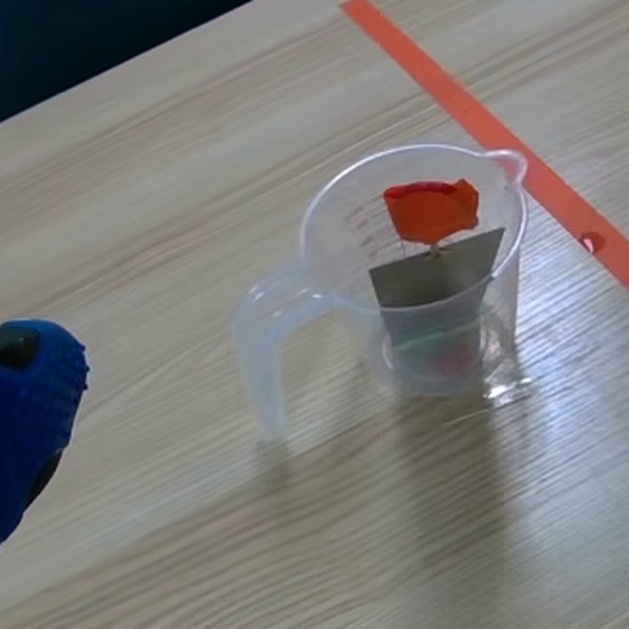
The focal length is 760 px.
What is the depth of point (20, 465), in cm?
9.8
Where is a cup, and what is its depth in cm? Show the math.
Location: (431, 348)
Endpoints: (233, 319), (519, 247)
Size in pixels = √((519 − 233)² + (319 − 247)²) = 295 px
Real size ≈ 11.7 cm
Depth = focal length × real size / size in pixels = 760 × 11.7 / 295 = 30.1 cm
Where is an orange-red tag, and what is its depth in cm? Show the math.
Location: (431, 211)
Endpoints: (391, 215), (478, 211)
Size in pixels = √((478 − 391)² + (215 − 211)²) = 87 px
Real size ≈ 2.3 cm
Depth = focal length × real size / size in pixels = 760 × 2.3 / 87 = 20.1 cm
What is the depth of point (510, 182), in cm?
30.7
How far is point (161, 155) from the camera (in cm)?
51.6
